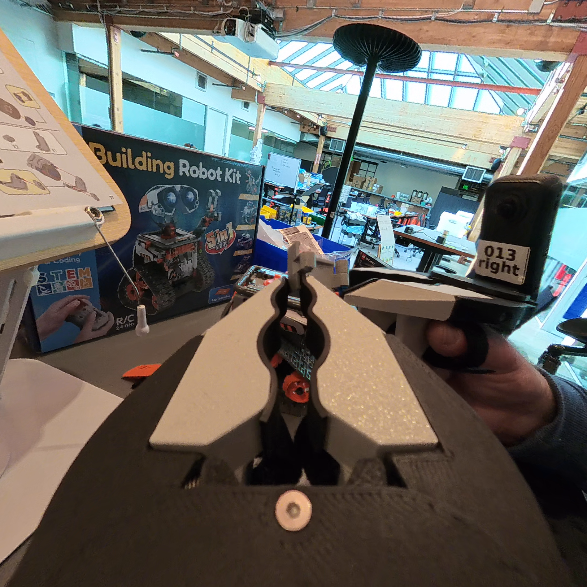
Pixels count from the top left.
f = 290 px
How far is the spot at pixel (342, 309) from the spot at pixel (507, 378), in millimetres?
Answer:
About 180 mm, straight-line.
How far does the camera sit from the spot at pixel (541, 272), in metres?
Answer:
About 0.220 m.
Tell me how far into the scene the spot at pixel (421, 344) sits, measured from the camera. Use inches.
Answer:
That's 7.3 in.
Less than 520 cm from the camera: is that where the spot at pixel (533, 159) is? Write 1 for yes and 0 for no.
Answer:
1
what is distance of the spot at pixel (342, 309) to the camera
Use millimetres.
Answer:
It's 107 mm away.
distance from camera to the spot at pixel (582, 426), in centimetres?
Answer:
Maybe 23.6 cm.
